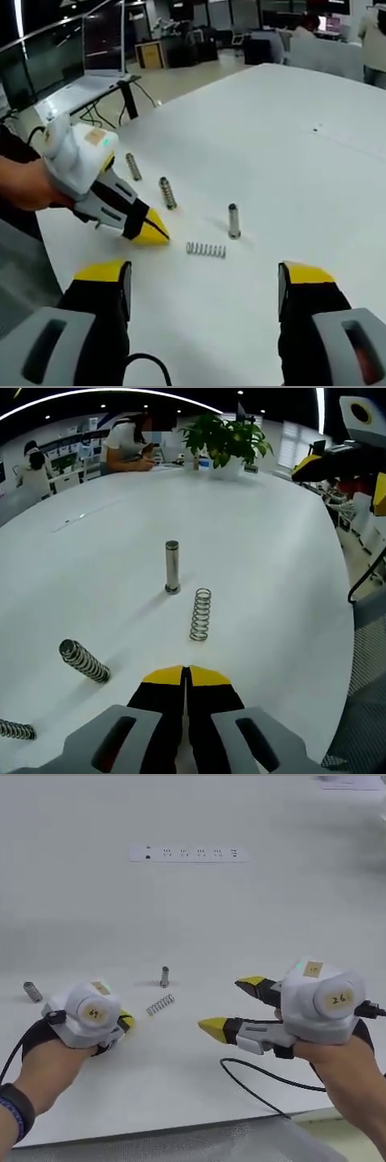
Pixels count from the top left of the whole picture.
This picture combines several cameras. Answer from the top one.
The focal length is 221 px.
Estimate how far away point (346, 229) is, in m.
0.256
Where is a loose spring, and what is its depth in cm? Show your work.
Location: (207, 249)
Edges: (185, 247), (226, 252)
Span in the image = √((226 − 185)² + (252 − 247)²) = 41 px
Real span ≈ 5.4 cm
Distance from the camera = focal length × real span ÷ span in the image = 221 × 5.4 ÷ 41 = 29.1 cm
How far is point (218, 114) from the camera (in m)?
0.602
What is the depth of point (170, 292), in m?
0.234
